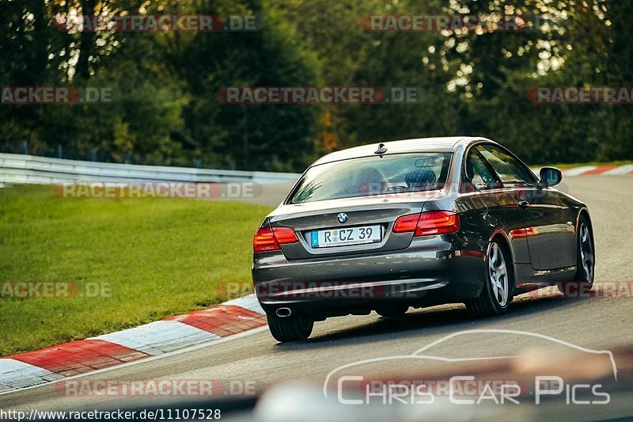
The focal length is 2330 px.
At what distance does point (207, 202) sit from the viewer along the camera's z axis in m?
49.9

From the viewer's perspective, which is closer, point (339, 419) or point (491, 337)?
point (339, 419)

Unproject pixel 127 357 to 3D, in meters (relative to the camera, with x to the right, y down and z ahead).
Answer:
(-1.68, 1.30, 20.73)

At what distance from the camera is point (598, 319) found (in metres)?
18.2

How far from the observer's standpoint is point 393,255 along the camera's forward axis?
18.1 meters

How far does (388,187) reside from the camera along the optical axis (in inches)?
750

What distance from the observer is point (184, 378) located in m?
16.9

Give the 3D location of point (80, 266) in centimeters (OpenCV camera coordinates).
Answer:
(-334, 78, 3291)

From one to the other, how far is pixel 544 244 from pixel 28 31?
5146 centimetres

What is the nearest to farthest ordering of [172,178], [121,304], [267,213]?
[121,304] < [267,213] < [172,178]

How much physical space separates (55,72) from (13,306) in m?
47.6

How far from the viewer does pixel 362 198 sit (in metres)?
18.7

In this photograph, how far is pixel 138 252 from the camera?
116 feet

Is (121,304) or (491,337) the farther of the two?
(121,304)

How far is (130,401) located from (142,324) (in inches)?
340

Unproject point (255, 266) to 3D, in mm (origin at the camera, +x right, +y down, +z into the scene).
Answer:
(-508, 459, 19281)

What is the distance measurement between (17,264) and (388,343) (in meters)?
16.5

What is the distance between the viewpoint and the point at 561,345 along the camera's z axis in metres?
15.8

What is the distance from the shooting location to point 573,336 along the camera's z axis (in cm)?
1655

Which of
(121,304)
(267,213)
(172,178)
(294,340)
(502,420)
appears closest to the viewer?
(502,420)

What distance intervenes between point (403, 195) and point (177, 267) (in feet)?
44.4

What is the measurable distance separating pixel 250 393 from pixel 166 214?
101ft
